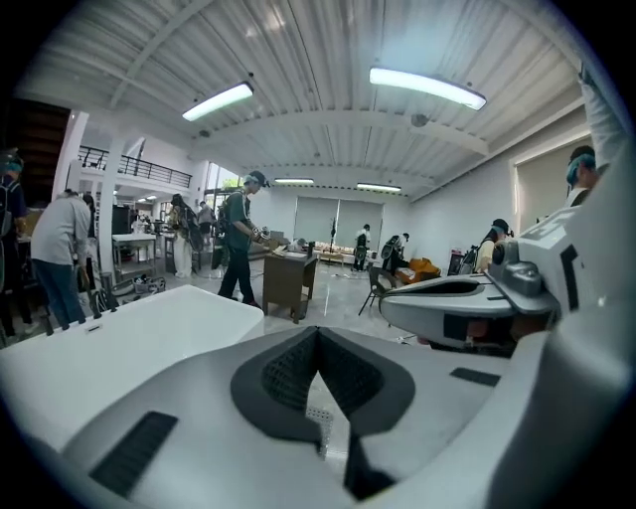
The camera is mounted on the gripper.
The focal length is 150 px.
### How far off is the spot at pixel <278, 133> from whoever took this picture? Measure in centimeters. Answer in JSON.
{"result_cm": 239.6}

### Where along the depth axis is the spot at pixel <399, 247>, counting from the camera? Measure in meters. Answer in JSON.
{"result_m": 3.986}

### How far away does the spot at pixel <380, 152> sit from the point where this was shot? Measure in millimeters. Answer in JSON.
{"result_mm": 2710}

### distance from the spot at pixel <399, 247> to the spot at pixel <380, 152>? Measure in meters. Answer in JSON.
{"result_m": 2.558}

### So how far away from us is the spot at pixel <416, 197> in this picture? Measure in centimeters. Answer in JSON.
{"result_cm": 403.5}

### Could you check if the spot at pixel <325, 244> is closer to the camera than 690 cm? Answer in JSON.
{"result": true}

